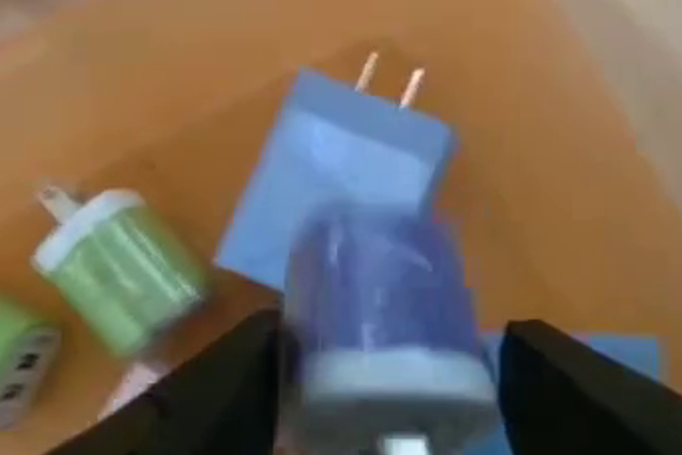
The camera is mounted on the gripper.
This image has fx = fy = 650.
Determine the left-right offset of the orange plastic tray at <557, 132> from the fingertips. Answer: Approximately 5.6 cm to the right.
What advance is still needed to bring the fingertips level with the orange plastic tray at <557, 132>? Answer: Looks like 9.5 cm.
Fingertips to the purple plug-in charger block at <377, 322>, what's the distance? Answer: 1.8 cm from the fingertips.
